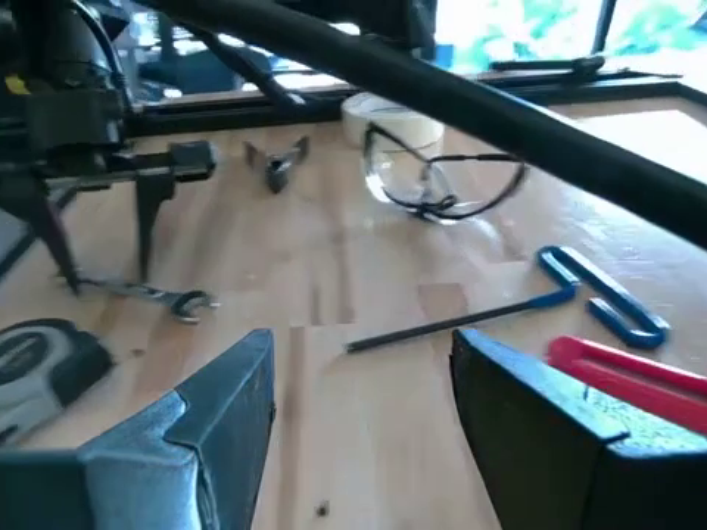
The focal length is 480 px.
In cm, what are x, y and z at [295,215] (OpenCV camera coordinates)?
(-5.3, -4.4, 42.6)

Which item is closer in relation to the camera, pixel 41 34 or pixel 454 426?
pixel 454 426

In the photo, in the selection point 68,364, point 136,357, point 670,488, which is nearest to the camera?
point 670,488

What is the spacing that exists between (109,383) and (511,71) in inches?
28.36

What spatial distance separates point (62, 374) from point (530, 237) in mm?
333

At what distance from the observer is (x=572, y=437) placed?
0.212ft

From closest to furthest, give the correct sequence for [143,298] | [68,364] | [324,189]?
1. [68,364]
2. [143,298]
3. [324,189]

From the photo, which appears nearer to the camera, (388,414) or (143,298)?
(388,414)

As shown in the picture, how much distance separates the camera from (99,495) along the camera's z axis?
36 millimetres

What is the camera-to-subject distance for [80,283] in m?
0.349

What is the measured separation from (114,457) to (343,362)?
243 mm

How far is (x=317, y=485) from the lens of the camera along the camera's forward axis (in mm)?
216

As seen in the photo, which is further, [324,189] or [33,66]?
[324,189]

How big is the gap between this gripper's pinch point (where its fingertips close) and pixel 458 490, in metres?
0.139

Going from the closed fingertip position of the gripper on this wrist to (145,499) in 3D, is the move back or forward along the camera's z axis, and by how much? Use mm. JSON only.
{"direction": "back", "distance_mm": 66}

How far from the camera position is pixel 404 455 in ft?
0.747

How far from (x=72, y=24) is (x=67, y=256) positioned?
159 mm

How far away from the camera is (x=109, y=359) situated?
0.866 ft

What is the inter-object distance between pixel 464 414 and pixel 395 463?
141mm

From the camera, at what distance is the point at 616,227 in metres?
0.390

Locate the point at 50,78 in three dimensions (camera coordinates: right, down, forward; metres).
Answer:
(-0.202, -0.124, 0.302)

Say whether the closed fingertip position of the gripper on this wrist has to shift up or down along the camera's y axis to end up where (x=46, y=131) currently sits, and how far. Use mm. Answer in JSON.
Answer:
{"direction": "up", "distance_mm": 102}

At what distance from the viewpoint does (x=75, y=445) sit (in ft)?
0.764

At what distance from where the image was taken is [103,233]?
1.359ft

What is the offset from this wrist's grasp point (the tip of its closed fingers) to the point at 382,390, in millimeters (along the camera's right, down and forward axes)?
(12, 49, 150)

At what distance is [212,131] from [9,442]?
480 mm

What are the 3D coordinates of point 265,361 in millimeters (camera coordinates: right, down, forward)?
(-17, 19, 91)
